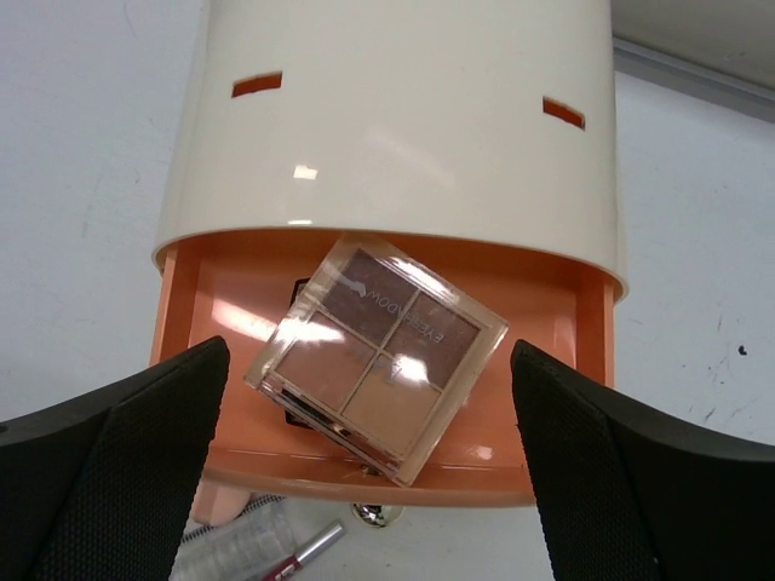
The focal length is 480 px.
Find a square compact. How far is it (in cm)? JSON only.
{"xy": [378, 354], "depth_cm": 16.6}
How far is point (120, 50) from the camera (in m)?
0.435
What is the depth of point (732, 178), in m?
0.438
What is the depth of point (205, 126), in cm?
18.2
